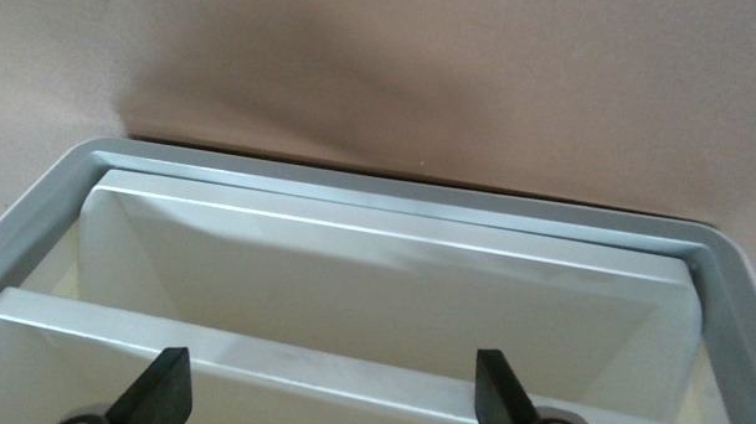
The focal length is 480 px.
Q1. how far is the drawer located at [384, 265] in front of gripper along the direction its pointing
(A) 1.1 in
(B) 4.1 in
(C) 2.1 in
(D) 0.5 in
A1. C

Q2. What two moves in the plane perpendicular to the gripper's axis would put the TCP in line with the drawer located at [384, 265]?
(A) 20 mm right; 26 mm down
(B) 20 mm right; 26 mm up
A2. B

